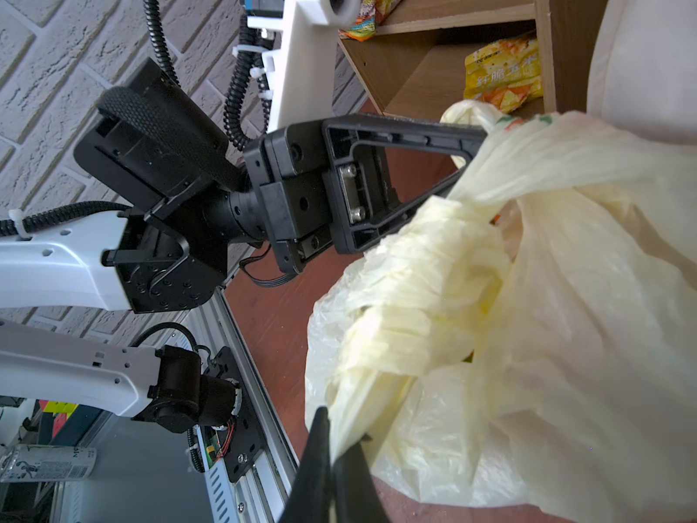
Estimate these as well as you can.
Point x=313, y=165 has a depth from the camera of 141 mm.
Looking at point x=351, y=121 and point x=96, y=229, what sits nearer the lens is point x=351, y=121.
From the viewpoint of this photo, point x=652, y=311 is 93 mm away.
The depth at point x=651, y=152 is 84 mm.
The real-world distance between point x=351, y=121 and point x=652, y=311 is approximately 124 mm.
Relative to the camera, point x=49, y=71 sits at a depth of 399 mm.
Point x=4, y=38 sits 363 mm from the camera.
A straight line from point x=651, y=152 to point x=49, y=71 would be 653 mm long.
